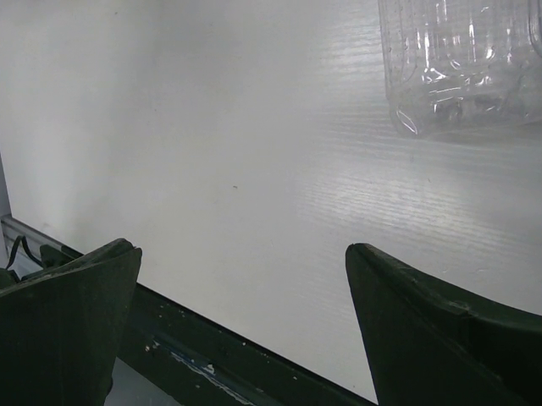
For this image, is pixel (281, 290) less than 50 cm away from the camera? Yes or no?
Yes.
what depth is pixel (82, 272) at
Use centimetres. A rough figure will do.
It's roughly 10 cm from the lens.
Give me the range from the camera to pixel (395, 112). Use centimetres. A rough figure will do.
Somewhere near 22 cm.
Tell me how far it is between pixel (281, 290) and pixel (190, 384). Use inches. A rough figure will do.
Straight line: 8 in.
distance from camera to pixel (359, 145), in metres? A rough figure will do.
Looks like 0.24 m.
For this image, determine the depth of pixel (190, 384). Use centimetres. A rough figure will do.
About 41 cm from the camera.
